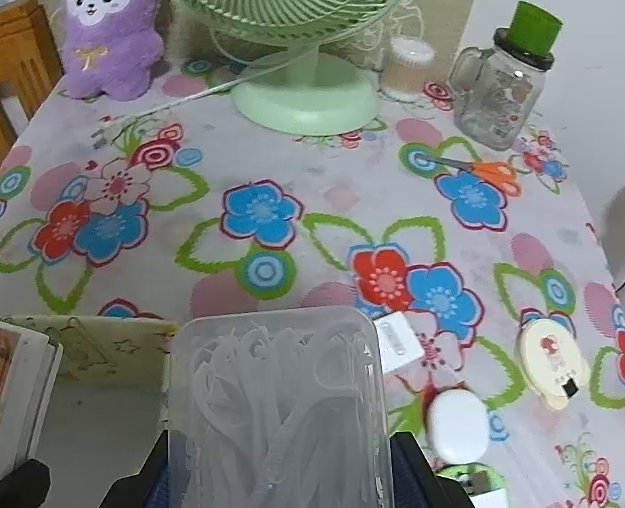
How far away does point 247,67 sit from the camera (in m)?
0.502

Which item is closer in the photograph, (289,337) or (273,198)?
(289,337)

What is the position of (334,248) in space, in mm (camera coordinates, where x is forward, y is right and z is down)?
(358, 18, -4)

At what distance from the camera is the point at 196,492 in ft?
0.301

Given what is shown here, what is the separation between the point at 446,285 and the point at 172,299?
0.752 ft

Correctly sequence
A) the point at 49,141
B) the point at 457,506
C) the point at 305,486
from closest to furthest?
the point at 457,506 → the point at 305,486 → the point at 49,141

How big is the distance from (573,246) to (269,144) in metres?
0.351

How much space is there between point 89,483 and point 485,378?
1.008ft

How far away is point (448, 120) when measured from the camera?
19.74 inches

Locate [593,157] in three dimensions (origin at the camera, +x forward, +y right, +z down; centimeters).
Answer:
(63.2, 51.4, -20.4)

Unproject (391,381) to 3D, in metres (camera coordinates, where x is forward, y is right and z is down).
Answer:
(0.294, 0.059, 0.092)

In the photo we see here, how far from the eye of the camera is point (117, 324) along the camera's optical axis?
19.4cm

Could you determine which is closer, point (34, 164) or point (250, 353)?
point (250, 353)

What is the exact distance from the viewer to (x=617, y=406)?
30.0 cm

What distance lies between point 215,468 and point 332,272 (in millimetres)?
254

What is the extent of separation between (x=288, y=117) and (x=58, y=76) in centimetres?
37.1

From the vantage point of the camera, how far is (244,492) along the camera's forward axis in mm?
92

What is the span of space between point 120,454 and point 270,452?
19.7cm

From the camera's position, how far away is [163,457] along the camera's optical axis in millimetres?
92

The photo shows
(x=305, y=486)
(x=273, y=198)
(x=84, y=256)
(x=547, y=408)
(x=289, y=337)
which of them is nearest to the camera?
(x=305, y=486)

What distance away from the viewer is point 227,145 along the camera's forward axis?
0.423 m

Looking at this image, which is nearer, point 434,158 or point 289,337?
point 289,337

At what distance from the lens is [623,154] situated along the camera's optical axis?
610mm
